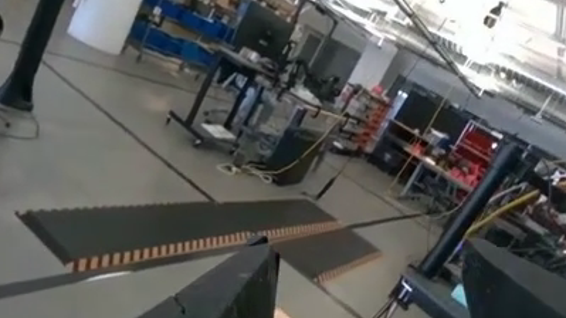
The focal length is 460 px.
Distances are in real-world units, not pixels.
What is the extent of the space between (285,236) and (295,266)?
421 millimetres

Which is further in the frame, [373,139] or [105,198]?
[373,139]

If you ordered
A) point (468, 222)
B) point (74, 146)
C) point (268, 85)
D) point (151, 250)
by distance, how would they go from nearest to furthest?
point (468, 222), point (151, 250), point (74, 146), point (268, 85)

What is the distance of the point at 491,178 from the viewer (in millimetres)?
1062

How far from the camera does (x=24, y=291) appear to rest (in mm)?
1963

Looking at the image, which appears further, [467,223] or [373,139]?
[373,139]

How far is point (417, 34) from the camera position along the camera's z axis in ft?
19.068

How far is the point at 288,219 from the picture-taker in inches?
153.30

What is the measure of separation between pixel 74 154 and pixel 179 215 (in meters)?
0.858

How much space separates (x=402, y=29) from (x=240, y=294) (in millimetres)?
6199

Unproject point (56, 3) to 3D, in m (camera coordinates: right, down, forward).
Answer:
(-1.598, -1.098, 3.468)

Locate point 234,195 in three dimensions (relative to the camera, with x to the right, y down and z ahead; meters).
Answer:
(-0.393, 0.306, 3.899)

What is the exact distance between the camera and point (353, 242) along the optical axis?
406.0 centimetres

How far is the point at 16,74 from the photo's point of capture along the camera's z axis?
3.509 metres

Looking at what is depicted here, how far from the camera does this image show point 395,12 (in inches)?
229.06

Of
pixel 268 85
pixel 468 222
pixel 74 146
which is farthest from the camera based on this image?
pixel 268 85

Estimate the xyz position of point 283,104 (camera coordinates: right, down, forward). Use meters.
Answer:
(0.013, -0.596, 5.117)

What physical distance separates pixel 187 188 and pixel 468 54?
3.947m

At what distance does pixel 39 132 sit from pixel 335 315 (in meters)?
2.386

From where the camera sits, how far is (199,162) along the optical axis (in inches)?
166.50

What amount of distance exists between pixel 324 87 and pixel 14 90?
328.0cm

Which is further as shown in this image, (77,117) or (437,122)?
(437,122)

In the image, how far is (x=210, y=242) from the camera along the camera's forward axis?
2.987m
